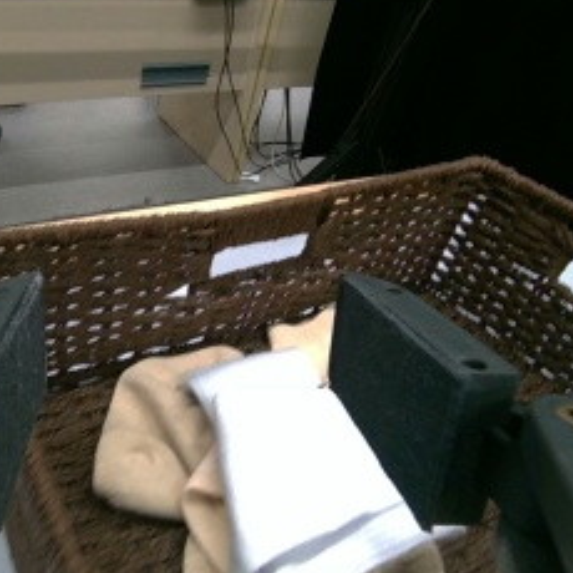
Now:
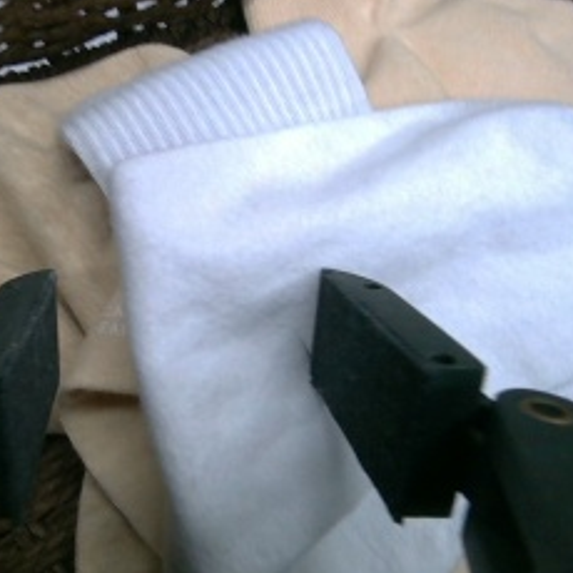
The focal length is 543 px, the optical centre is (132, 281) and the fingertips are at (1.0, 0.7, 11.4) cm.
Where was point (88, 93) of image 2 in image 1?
[191, 365]
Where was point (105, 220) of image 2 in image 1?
[205, 422]
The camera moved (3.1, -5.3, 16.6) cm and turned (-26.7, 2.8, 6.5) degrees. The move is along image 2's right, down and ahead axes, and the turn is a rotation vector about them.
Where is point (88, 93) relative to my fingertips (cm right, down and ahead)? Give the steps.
In image 1: (191, 365)
Lens distortion: small
Corrected for the turn = (191, 365) rotated by (26.7, -2.8, -6.5) degrees = (160, 100)
Shift in x = 160 - 88 = 72 px
Pixels from centre = 160 - 132 = 28 px
Depth = (focal length * move right - pixels from centre * move ahead) / shift = (543 * 3.1 - 28 * 16.6) / 72 = (1683.3 - 464.8) / 72 = 1218.5 / 72 = 16.9 cm
Right of the camera = (x - centre x) * depth / focal length = (88 - 132) * 16.9 / 543 = -1.4 cm
Down from the camera = (y - centre y) * depth / focal length = (93 - 281) * 16.9 / 543 = -5.9 cm
Offset = (right, down, depth) - fingertips = (-1.4, -5.9, 16.9) - (1.0, 0.7, 11.4) = (-2.4, -6.6, 5.5) cm
Between the fingers? no
